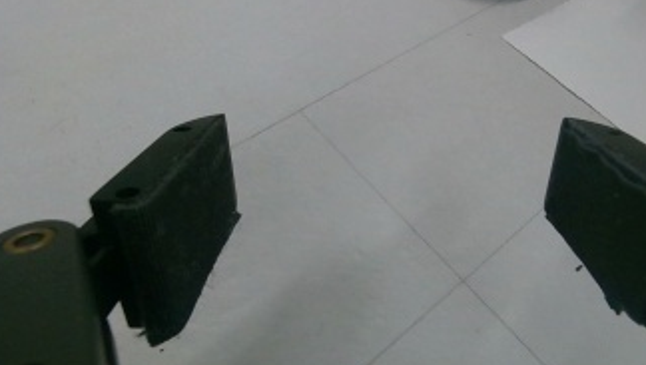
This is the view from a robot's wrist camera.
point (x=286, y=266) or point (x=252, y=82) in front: Point (x=286, y=266).
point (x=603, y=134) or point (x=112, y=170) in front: Point (x=603, y=134).
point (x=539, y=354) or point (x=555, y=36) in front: Point (x=539, y=354).
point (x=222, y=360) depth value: 124 mm.
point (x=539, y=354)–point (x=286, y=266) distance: 81 mm.
